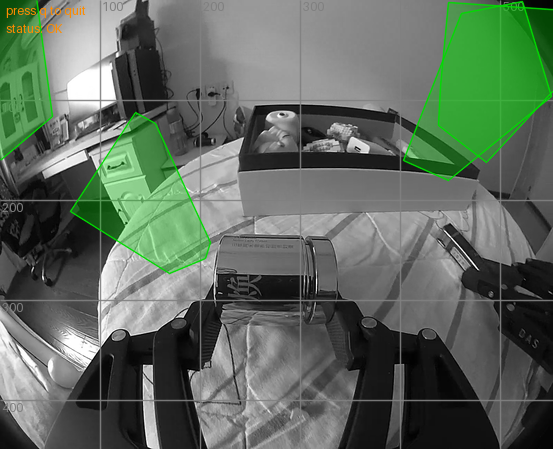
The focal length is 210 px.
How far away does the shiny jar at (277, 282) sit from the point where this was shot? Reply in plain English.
Close to 8.4cm.

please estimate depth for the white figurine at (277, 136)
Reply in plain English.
Depth: 20.9cm.

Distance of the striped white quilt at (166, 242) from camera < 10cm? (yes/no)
No.

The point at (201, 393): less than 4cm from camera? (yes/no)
No.

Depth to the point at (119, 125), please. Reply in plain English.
Estimated at 66.3cm.

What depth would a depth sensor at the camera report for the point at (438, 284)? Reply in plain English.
Looks like 11.9cm.

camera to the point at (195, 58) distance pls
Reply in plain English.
Roughly 85.7cm.

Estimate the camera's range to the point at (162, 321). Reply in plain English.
11.0cm or so.

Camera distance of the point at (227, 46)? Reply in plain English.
About 82.8cm.

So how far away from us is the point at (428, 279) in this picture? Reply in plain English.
Looks like 12.3cm.

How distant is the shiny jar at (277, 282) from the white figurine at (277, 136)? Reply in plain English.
Close to 17.0cm.

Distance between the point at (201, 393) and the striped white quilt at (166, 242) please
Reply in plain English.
I'd say 11.9cm.

